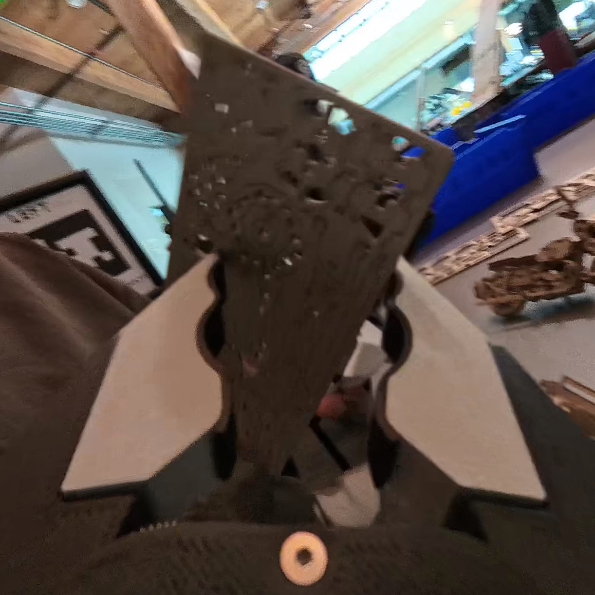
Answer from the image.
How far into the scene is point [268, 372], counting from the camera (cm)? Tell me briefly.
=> From the lens, point [268, 372] is about 15.0 centimetres away.
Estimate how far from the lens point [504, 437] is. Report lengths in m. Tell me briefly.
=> Point [504, 437] has a depth from the camera of 0.069 metres.
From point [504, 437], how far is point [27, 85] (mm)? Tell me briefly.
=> From point [504, 437] to point [27, 85] it is 5180 millimetres.
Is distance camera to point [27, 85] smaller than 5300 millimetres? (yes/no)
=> yes
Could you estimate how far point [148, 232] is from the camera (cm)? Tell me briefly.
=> The distance between the lens and point [148, 232] is 466.7 centimetres.
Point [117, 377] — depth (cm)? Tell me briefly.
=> The camera is separated from point [117, 377] by 8.2 centimetres.
